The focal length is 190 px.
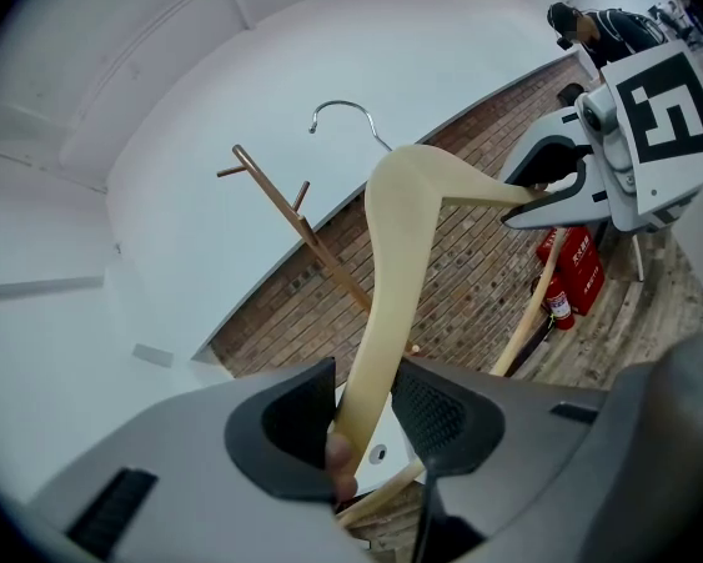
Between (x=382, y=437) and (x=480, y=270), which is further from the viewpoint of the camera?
(x=480, y=270)

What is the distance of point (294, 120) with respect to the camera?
683mm

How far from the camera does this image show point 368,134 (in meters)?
0.688

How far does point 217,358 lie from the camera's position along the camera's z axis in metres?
0.996

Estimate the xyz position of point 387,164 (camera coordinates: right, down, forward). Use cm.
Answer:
(2.1, -7.0, 9.9)

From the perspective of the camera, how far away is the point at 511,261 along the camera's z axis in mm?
849

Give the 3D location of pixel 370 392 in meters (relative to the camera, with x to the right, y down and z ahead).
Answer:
(0.008, 0.053, 0.082)

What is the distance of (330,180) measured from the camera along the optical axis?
2.363 ft

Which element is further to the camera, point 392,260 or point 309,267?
point 309,267

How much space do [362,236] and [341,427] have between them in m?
0.842

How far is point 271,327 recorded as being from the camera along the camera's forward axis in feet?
3.109

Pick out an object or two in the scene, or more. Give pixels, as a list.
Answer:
- hanger (393, 266)

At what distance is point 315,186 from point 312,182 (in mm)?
21

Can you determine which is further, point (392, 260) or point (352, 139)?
point (352, 139)

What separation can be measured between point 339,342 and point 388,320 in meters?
0.904

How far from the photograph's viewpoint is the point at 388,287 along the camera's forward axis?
91 mm

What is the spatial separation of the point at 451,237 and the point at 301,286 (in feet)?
2.561

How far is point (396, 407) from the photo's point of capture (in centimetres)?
8.9
